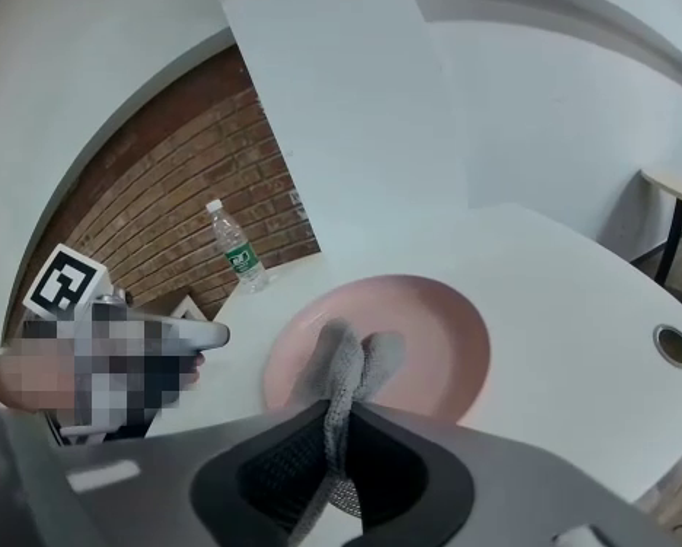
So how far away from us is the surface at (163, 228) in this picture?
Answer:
approx. 72.8 centimetres
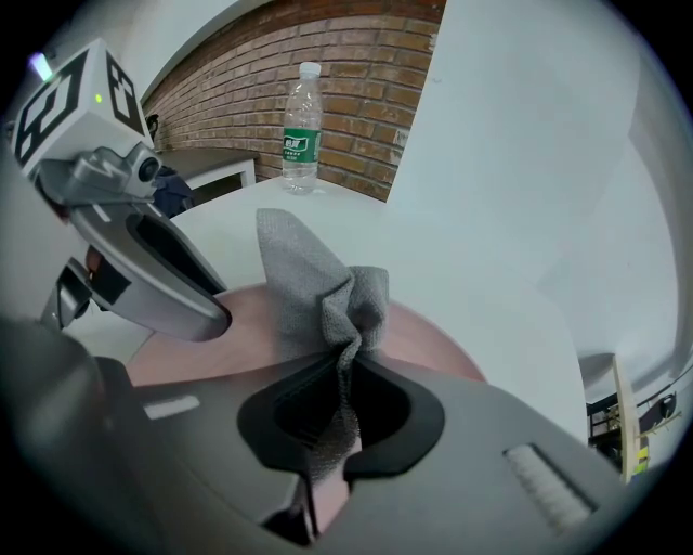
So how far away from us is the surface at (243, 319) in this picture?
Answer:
approx. 10.2 centimetres
